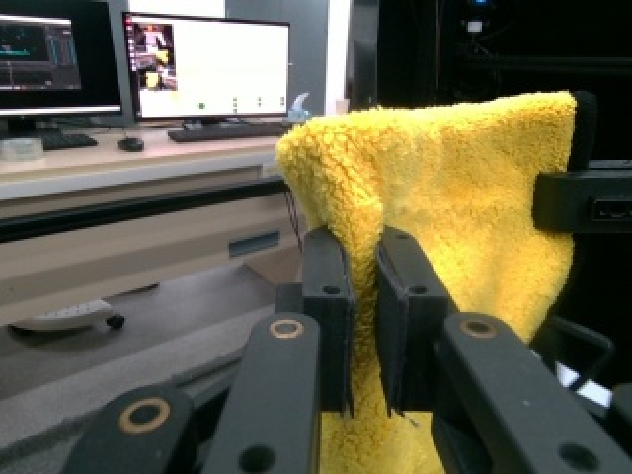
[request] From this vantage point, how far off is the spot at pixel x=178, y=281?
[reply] 2.01 meters
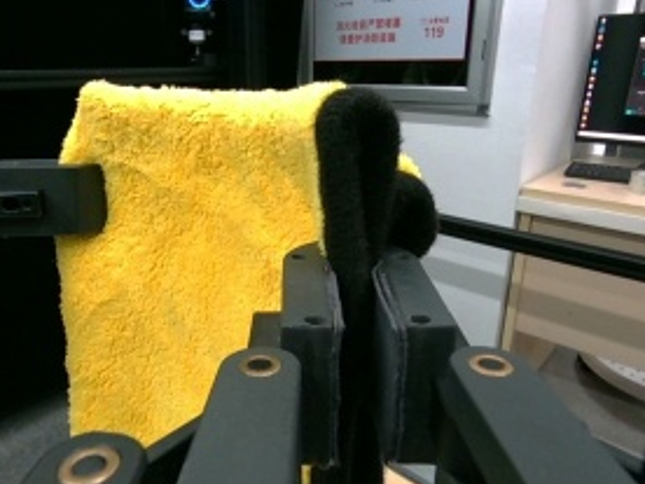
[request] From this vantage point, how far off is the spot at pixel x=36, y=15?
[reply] 1.10 meters
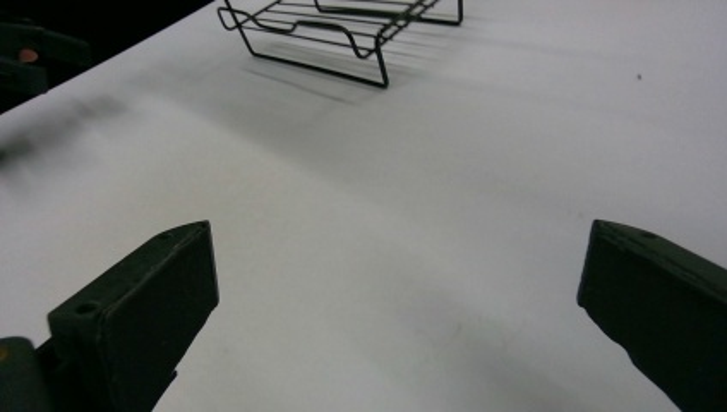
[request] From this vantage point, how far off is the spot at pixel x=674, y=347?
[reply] 0.07 meters
